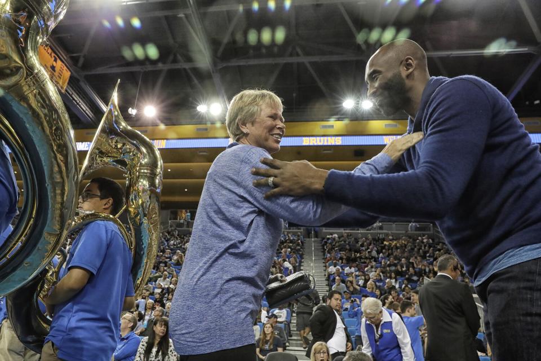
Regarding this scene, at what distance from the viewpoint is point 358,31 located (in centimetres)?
1008

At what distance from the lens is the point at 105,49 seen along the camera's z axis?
11.4 m

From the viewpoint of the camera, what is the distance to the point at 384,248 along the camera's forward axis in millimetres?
16719

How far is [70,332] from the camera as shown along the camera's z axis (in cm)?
156

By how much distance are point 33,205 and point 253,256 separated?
0.62m

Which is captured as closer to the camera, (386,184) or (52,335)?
(386,184)

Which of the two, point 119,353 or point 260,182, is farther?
point 119,353

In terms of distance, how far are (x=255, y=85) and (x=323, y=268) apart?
808cm

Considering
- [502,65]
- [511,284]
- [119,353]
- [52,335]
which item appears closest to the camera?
[511,284]

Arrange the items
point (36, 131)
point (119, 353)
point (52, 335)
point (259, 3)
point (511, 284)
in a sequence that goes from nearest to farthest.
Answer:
point (36, 131), point (511, 284), point (52, 335), point (119, 353), point (259, 3)

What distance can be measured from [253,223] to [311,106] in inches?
535

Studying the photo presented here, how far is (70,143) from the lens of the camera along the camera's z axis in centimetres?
58

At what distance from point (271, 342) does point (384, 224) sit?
16.4 meters

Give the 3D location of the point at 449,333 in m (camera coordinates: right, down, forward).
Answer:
(1.63, 1.39, 3.30)

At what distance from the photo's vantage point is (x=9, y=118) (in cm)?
53

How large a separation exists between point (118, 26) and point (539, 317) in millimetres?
11419

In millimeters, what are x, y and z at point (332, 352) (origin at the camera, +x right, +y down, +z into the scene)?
(818, 2282, 4812)

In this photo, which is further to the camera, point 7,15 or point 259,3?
point 259,3

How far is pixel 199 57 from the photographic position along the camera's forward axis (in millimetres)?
11547

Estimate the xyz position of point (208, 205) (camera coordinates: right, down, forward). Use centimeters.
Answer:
(-19, 8, 112)

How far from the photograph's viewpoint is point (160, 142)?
47.3 feet

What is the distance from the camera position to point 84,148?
1383 centimetres

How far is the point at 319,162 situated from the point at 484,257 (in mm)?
16141
